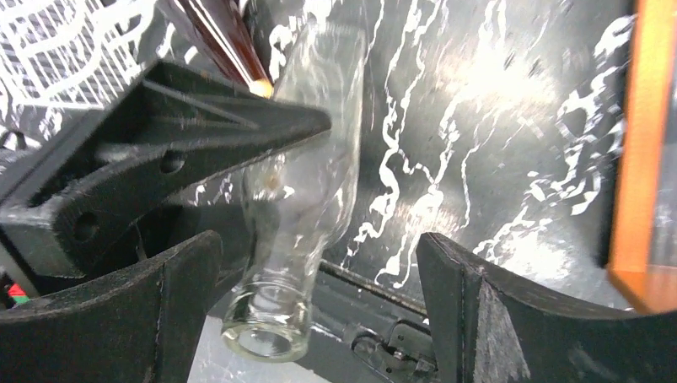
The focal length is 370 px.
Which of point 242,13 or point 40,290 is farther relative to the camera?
point 242,13

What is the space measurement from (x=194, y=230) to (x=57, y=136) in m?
0.09

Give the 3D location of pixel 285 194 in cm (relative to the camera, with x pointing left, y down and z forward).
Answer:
(2.2, 0.1, 15.5)

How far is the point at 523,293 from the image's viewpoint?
0.267ft

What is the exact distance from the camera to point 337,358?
1.289 feet

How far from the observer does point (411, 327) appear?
0.35m

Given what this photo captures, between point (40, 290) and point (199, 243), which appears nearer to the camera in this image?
point (40, 290)

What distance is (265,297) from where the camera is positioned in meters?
0.13

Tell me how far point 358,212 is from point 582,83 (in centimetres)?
21.5

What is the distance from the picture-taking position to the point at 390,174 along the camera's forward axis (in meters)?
0.35

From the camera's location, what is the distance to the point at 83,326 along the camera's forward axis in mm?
66

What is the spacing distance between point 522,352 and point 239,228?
0.15 metres

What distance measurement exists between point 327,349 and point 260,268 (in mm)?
296

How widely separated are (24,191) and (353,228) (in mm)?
297

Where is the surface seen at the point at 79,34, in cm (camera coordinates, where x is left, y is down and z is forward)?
(33.6, -20.4, 47.3)

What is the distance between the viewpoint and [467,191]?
32.5 cm

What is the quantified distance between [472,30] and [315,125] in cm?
21.6

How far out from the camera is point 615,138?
279mm

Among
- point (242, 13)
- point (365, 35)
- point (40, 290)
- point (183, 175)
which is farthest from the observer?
point (242, 13)

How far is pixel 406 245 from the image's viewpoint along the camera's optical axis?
351mm

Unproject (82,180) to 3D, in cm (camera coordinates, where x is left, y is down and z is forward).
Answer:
(7.0, -0.3, 9.9)

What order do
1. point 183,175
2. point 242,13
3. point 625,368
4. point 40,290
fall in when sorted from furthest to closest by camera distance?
point 242,13 > point 183,175 > point 40,290 > point 625,368

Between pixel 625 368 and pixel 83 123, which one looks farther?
pixel 83 123
